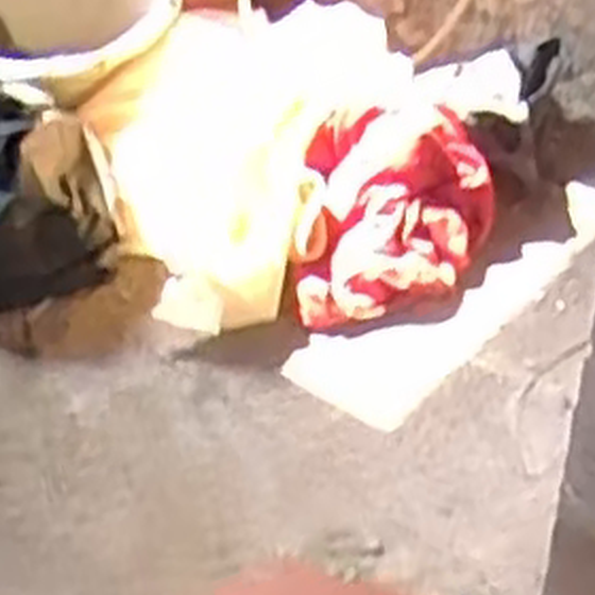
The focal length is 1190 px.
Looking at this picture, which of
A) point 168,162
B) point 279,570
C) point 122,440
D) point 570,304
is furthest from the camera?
point 168,162

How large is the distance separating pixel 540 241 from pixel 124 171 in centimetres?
43.6

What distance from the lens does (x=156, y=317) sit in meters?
1.137

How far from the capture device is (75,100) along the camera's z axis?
1240 mm

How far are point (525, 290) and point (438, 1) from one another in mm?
490

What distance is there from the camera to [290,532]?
968mm

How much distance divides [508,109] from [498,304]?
0.206m

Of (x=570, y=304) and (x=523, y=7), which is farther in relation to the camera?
(x=523, y=7)

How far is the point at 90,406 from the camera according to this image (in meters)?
1.086

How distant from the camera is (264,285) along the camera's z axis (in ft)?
3.792

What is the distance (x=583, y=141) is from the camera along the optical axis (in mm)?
1347

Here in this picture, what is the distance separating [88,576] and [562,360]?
470mm

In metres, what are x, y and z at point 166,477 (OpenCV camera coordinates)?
(-0.112, 0.155, 1.027)

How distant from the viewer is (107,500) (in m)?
1.014

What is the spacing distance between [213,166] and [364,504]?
455mm

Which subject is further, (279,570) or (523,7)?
(523,7)

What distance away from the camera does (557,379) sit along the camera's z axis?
3.578 ft

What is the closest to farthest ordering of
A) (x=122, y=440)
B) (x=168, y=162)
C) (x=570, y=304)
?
1. (x=122, y=440)
2. (x=570, y=304)
3. (x=168, y=162)

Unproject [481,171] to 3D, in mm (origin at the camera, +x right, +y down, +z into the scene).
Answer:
(182, -124, 1179)

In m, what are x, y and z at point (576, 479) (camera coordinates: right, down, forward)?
(0.169, 0.109, 0.705)

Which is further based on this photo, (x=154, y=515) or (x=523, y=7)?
(x=523, y=7)

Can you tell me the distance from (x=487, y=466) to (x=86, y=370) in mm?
385

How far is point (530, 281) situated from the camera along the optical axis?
3.892 ft
